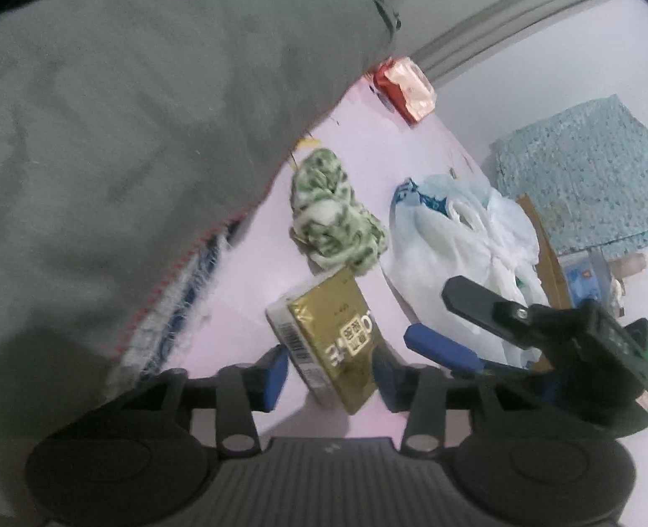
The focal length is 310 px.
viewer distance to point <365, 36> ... 30.3 centimeters
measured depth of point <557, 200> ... 125.8 centimeters
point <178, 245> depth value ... 10.5 centimeters
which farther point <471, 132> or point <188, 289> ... Point <471, 132>
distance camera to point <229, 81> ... 12.5 centimeters
